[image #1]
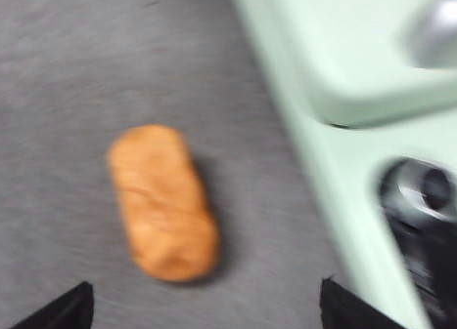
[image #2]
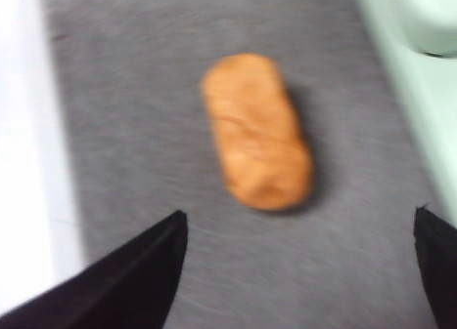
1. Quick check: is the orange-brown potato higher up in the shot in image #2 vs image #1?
yes
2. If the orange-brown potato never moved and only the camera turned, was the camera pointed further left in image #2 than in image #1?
yes
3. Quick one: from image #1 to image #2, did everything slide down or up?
up
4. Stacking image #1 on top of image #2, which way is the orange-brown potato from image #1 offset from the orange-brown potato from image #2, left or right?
left
